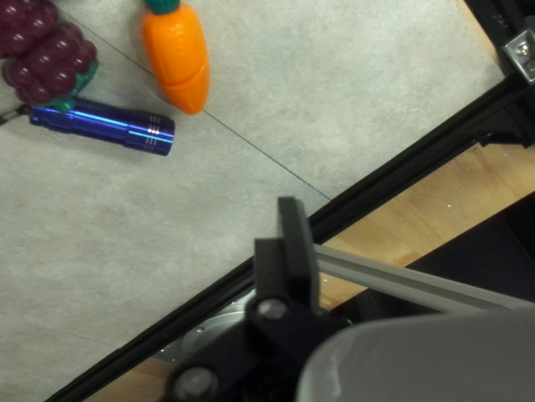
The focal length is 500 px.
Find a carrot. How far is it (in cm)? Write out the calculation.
Pixel: (174, 40)
Edges: (147, 54), (204, 39)
Span in pixels = √((204 - 147)² + (54 - 39)²) = 59 px
Actual span ≈ 3.3 cm
Distance = focal length × actual span / span in pixels = 500 × 3.3 / 59 = 28.0 cm
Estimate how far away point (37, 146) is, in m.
0.340
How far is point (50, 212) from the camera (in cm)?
38.7
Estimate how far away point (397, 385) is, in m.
0.072
